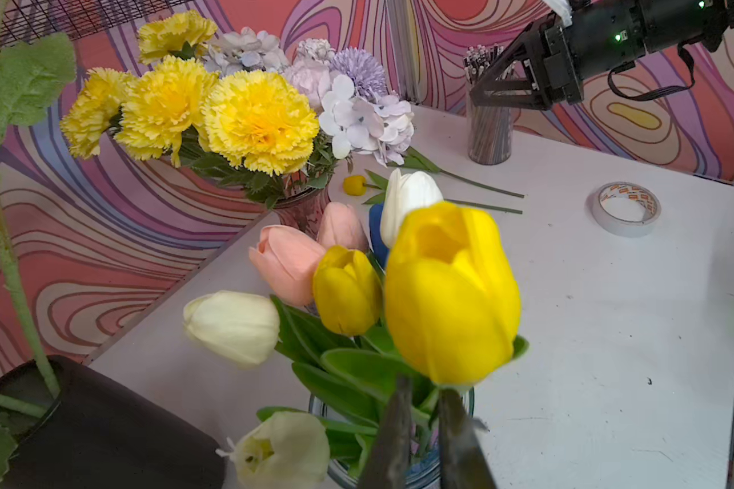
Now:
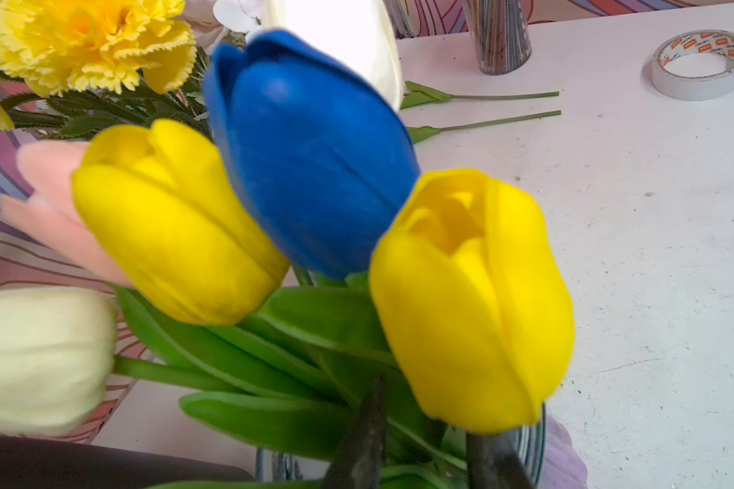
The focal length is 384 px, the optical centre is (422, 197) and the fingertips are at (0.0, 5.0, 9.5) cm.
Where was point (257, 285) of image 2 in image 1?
[369, 324]
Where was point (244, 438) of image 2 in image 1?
[312, 390]
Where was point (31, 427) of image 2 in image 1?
[245, 361]
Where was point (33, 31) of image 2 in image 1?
[236, 132]
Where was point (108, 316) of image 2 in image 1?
[278, 315]
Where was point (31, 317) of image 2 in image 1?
[256, 310]
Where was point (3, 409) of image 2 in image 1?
[240, 351]
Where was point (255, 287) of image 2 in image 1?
[368, 325]
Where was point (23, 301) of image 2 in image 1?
[251, 300]
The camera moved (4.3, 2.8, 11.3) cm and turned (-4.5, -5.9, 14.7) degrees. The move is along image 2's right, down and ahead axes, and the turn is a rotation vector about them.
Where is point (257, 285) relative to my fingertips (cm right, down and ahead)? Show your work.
In image 1: (369, 324)
Lens distortion: small
Without the rotation = (369, 324) rotated by (4.5, 5.9, -14.7) degrees = (438, 295)
Disparity in x = 438 - 257 = 181 px
Pixels from centre = 438 - 422 = 16 px
Depth = (focal length × move right - pixels from centre × move ahead) / disparity = (384 × 4.3 - 16 × 11.3) / 181 = (1651.2 - 180.8) / 181 = 1470.4 / 181 = 8.1 cm
Right of the camera = (x - centre x) × depth / focal length = (257 - 422) × 8.1 / 384 = -3.5 cm
Down from the camera = (y - centre y) × depth / focal length = (285 - 197) × 8.1 / 384 = 1.9 cm
Offset = (right, down, depth) - fingertips = (-3.5, 1.9, 8.1) - (0.0, 5.0, 9.5) = (-3.5, -3.1, -1.4) cm
Between the fingers? no
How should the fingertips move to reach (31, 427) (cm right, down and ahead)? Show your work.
In image 1: (245, 361)
Lens distortion: small
Without the rotation = (245, 361) rotated by (4.5, 5.9, -14.7) degrees = (335, 353)
Disparity in x = 335 - 31 = 304 px
Pixels from centre = 335 - 422 = -87 px
Depth = (focal length × move right - pixels from centre × move ahead) / disparity = (384 × 4.3 - (-87) × 11.3) / 304 = (1651.2 - (-983.1)) / 304 = 2634.3 / 304 = 8.7 cm
Right of the camera ≈ -9.0 cm
Down from the camera ≈ 4.9 cm
Offset = (right, down, depth) - fingertips = (-9.0, 4.9, 8.7) - (0.0, 5.0, 9.5) = (-9.0, -0.1, -0.8) cm
Between the fingers? no
